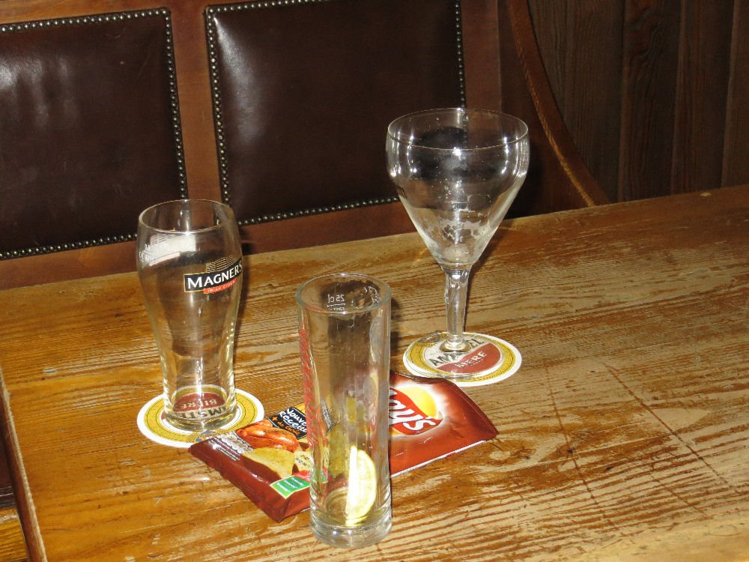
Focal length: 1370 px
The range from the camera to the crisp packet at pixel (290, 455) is 96.1 cm.
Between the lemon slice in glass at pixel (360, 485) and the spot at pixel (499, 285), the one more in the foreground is the lemon slice in glass at pixel (360, 485).
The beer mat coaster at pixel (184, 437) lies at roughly 100.8 cm from the camera.
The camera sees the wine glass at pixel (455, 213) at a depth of 108.5 cm.
